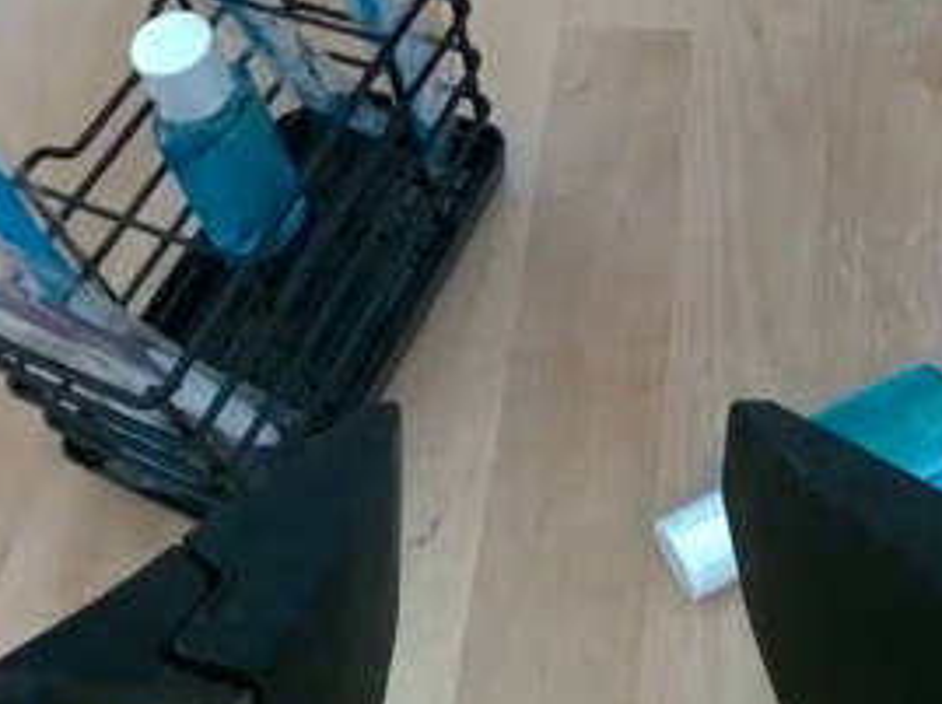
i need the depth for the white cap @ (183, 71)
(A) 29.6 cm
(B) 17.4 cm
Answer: (A) 29.6 cm
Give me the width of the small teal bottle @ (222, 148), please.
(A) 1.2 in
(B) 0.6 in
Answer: (A) 1.2 in
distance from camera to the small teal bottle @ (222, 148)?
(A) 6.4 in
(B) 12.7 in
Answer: (B) 12.7 in
